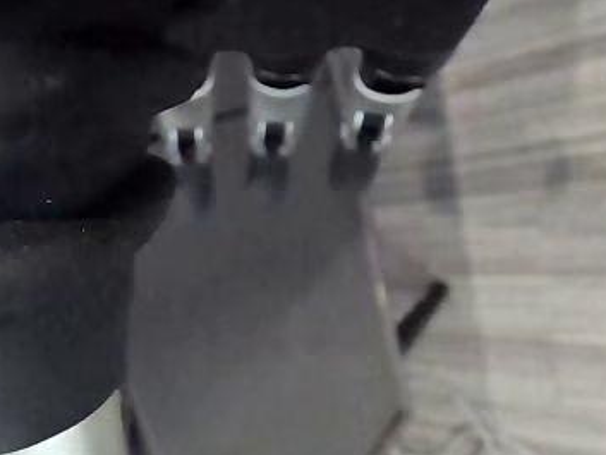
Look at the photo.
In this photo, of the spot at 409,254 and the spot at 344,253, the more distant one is the spot at 409,254.
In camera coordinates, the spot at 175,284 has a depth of 12 inches.
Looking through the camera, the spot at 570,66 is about 23 inches away.
